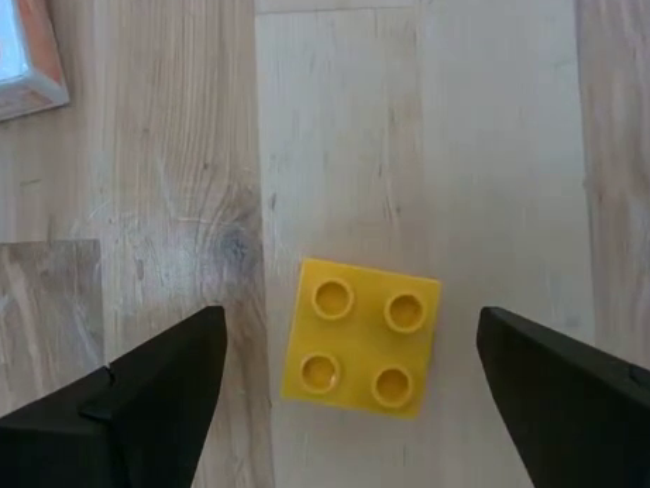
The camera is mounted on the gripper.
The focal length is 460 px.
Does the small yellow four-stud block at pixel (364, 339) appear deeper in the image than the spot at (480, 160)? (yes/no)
No

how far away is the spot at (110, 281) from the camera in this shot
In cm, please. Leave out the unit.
12.0

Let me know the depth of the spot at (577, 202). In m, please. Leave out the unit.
0.123

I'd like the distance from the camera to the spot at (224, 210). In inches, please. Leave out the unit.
4.8

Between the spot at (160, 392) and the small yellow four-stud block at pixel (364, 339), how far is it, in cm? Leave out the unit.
4.7

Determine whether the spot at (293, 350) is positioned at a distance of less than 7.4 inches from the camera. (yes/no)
Yes

